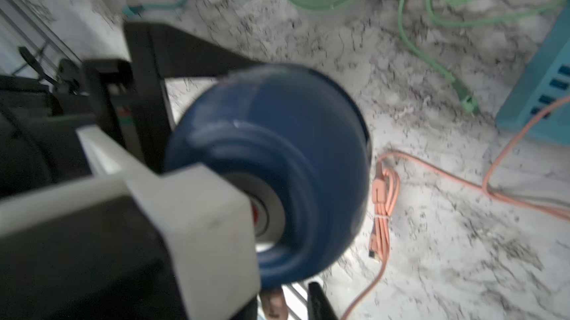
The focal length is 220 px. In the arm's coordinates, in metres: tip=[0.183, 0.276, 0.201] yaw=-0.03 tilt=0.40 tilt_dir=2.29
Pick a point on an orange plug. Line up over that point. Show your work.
Orange plug: at (274, 307)
Going straight down, the gripper lands at: (284, 297)
Error right in the picture: about -0.004 m
Error up in the picture: about -0.003 m
Picture right, in the arm's axes = (cos(yaw), sin(yaw)) = (cos(-0.03), sin(-0.03)) = (1.000, -0.030)
Picture up, in the arm's axes = (-sin(yaw), cos(yaw)) = (0.030, 1.000)
Move = error right * picture right + error up * picture up = -0.004 * (1.000, -0.030) + (-0.003) * (0.030, 1.000) = (-0.004, -0.003) m
New position = tip + move = (0.183, 0.276) + (-0.004, -0.003) = (0.179, 0.273) m
Length of the move = sqrt((-0.004)^2 + (-0.003)^2) = 0.005 m
Lined up before moving (within 0.02 m)? 0.005 < 0.02, so yes
